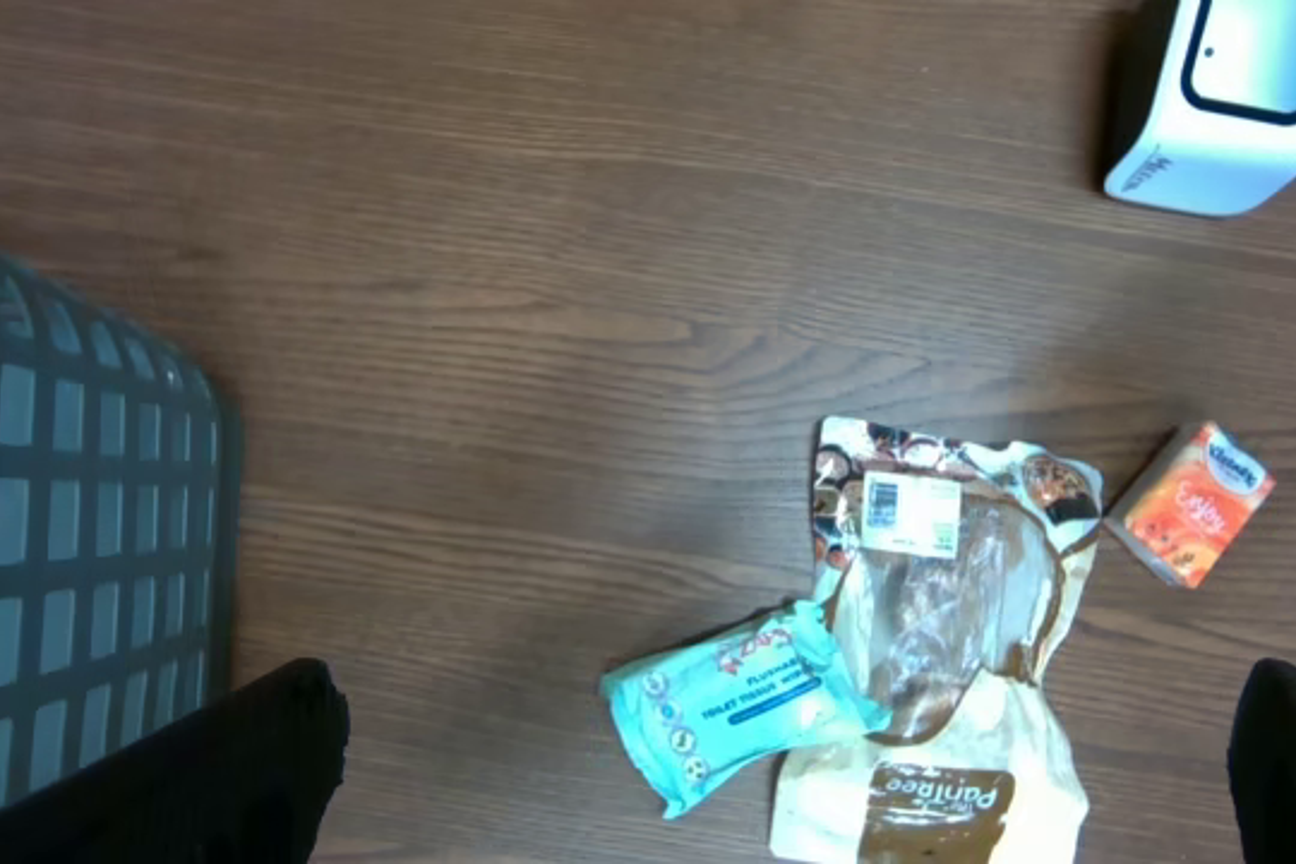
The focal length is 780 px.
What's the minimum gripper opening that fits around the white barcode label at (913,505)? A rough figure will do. Best guess: 5 cm.
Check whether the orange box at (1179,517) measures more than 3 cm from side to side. Yep
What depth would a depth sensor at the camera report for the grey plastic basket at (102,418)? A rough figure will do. Close to 28 cm.
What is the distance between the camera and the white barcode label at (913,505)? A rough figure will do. Estimated at 40 cm.
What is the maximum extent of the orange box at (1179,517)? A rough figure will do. About 8 cm.
